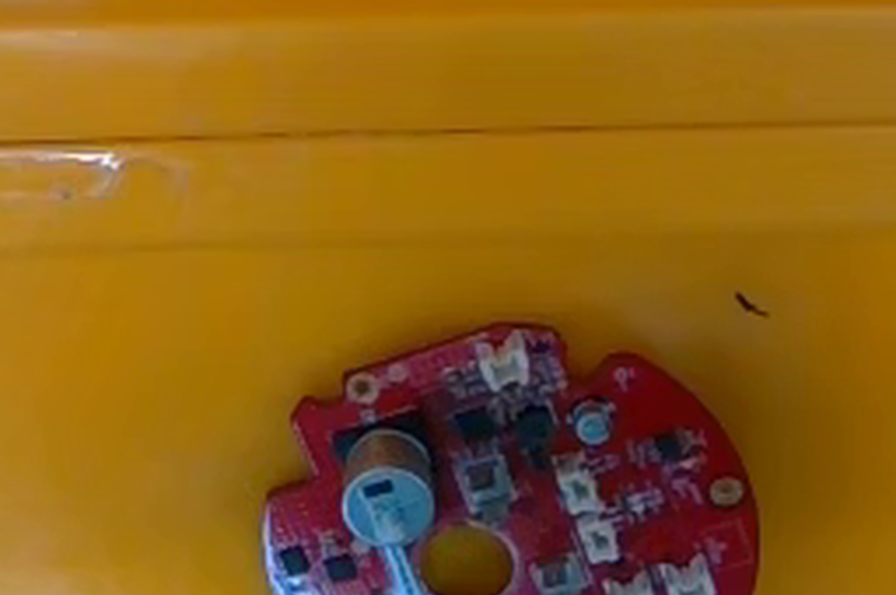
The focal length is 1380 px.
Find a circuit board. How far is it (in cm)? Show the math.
Location: (614, 526)
Opposite edges: (267, 570), (753, 509)
Span in the image = √((753 - 267)² + (570 - 509)²) = 490 px
True span ≈ 9.2 cm
Depth = focal length · true span / span in the image = 1380 · 9.2 / 490 = 25.9 cm
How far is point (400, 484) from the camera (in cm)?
24.1
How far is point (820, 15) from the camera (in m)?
0.176
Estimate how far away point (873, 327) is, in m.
0.257
